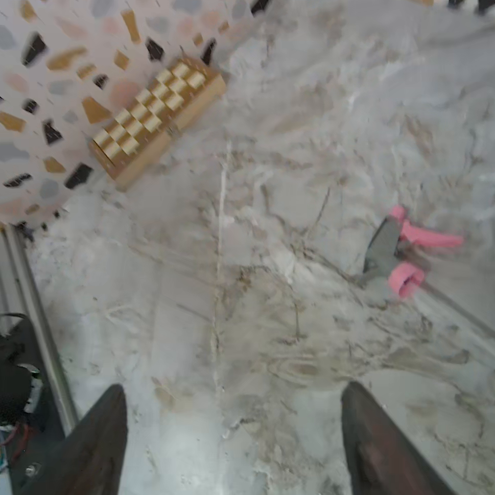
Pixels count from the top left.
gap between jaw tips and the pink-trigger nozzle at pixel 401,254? 31.3 cm from the fingertips.
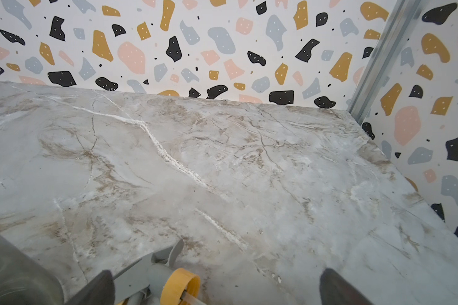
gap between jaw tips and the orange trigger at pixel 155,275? 9.0 cm from the fingertips.
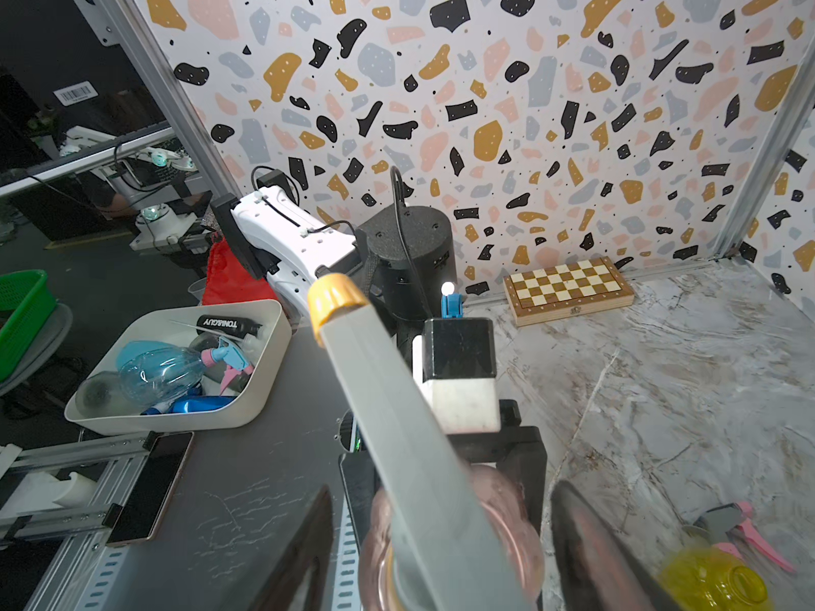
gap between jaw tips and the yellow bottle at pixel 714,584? 40.1 cm from the fingertips.
